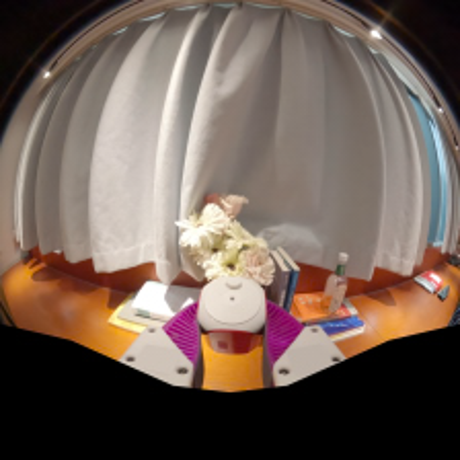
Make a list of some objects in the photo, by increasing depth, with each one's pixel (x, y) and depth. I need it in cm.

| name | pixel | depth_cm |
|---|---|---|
| flower bouquet | [214, 239] | 38.0 |
| blue book | [294, 272] | 39.6 |
| blue book | [339, 325] | 43.2 |
| yellow book | [134, 327] | 43.3 |
| upright book | [276, 292] | 44.2 |
| clear glass bottle | [335, 290] | 44.6 |
| white notebook | [155, 298] | 51.1 |
| orange book | [307, 307] | 52.0 |

